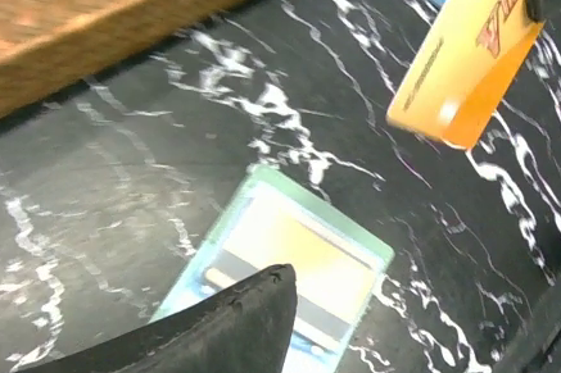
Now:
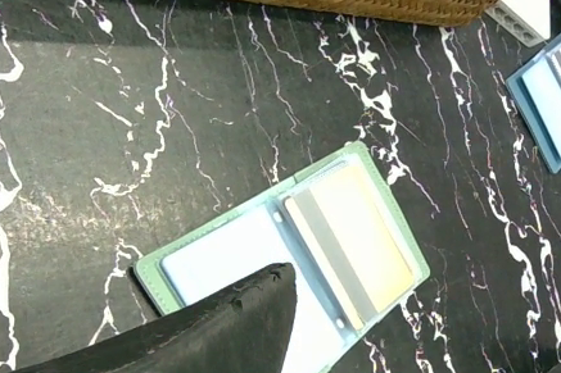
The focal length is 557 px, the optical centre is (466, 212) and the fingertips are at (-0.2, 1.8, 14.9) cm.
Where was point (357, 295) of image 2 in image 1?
[322, 321]
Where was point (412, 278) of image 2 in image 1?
[374, 273]
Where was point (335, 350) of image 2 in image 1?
out of view
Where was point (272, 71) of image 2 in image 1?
[134, 141]
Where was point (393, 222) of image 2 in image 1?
[333, 229]
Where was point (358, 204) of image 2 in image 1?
[285, 234]
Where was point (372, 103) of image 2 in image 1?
[262, 107]
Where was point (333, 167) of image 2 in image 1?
[244, 210]
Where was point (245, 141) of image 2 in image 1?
[140, 233]
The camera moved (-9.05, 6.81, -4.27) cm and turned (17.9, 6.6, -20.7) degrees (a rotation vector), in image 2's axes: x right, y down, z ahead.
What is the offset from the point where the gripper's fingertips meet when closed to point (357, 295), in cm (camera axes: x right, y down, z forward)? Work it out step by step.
Same point in image 1: (322, 321)
Lens distortion: small
With the camera's turn undone = (322, 321) rotated by (-17.9, -6.6, 20.7) degrees = (164, 442)
Shift in x = 164 − 357 = -193 px
Pixels from centre = 164 − 466 = -302 px
Depth = (focal length × move right − pixels from centre × move ahead) ÷ shift = (557 × (-9.05) − (-302) × (-4.27)) ÷ (-193) = (-5040.85 − 1289.54) ÷ (-193) = -6330.39 ÷ (-193) = 32.8 cm
Right of the camera = (x − centre x) × depth ÷ focal length = (357 − 466) × 32.8 ÷ 557 = -6.4 cm
Down from the camera = (y − centre y) × depth ÷ focal length = (295 − 212) × 32.8 ÷ 557 = 4.9 cm
Offset = (right, down, depth) − fingertips = (-6.4, 4.9, 32.8) − (-0.2, 1.8, 14.9) = (-6.2, 3.1, 17.9) cm
Is that point where the fingertips would close? no
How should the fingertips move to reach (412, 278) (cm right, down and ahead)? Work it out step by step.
Same point in image 1: (374, 273)
Lens distortion: small
With the camera's turn undone = (374, 273) rotated by (-17.9, -6.6, 20.7) degrees = (246, 408)
Shift in x = 246 − 412 = -166 px
Pixels from centre = 246 − 466 = -220 px
Depth = (focal length × move right − pixels from centre × move ahead) ÷ shift = (557 × (-9.05) − (-220) × (-4.27)) ÷ (-166) = (-5040.85 − 939.4) ÷ (-166) = -5980.25 ÷ (-166) = 36.0 cm
Right of the camera = (x − centre x) × depth ÷ focal length = (412 − 466) × 36.0 ÷ 557 = -3.5 cm
Down from the camera = (y − centre y) × depth ÷ focal length = (278 − 212) × 36.0 ÷ 557 = 4.3 cm
Offset = (right, down, depth) − fingertips = (-3.5, 4.3, 36.0) − (-0.2, 1.8, 14.9) = (-3.3, 2.5, 21.1) cm
Is that point where the fingertips would close? no
